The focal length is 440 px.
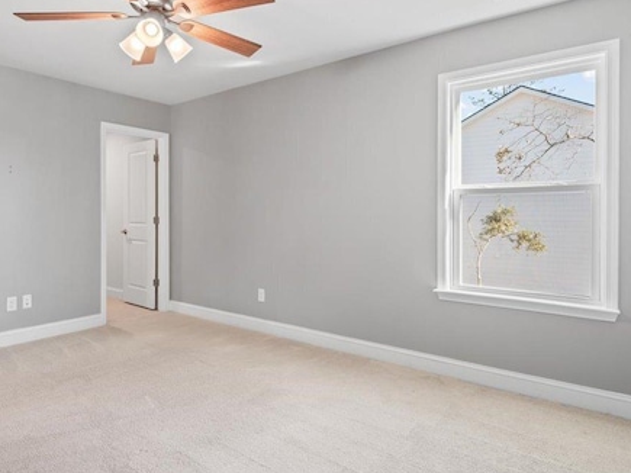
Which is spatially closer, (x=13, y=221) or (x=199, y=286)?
(x=13, y=221)

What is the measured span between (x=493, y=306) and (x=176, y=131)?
4059 millimetres

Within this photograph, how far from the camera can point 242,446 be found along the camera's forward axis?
7.63 ft

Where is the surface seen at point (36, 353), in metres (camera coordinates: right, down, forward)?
(-2.45, 1.03, 3.69)

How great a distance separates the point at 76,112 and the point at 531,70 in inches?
164

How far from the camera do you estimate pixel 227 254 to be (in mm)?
4873

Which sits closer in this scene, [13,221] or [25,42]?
[25,42]

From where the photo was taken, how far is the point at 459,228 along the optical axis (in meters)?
3.47

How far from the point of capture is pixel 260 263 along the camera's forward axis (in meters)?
4.60

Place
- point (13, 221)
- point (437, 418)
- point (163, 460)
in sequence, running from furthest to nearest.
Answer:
point (13, 221), point (437, 418), point (163, 460)

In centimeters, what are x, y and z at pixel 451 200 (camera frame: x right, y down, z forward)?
(102, -27, 346)

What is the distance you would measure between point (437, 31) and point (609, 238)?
6.06ft

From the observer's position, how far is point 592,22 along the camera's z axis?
9.49ft

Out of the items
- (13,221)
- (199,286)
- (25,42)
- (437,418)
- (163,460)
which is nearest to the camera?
(163,460)

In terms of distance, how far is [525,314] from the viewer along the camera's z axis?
3.16 metres

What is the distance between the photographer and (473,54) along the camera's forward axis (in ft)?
10.9

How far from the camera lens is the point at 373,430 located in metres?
2.58

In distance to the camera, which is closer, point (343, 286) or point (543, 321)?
point (543, 321)

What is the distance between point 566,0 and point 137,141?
193 inches

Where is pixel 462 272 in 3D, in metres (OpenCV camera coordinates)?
(1.10, 0.27, 3.48)

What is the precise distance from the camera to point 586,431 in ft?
8.73

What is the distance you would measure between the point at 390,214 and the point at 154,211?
3.17 m

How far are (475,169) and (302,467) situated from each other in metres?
2.40
